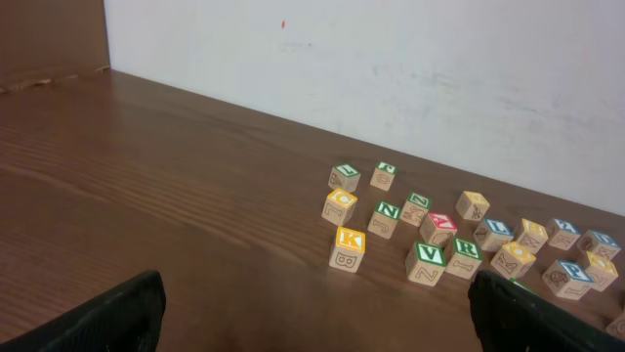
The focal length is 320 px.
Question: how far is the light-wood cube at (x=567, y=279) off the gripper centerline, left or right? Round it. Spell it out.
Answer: Right by twenty-eight centimetres

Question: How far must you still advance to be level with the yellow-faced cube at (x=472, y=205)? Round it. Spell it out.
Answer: Thirty-one centimetres

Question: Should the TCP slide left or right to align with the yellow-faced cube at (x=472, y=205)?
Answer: Right

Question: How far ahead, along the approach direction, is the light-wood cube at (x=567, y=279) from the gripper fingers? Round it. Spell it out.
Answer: Nineteen centimetres

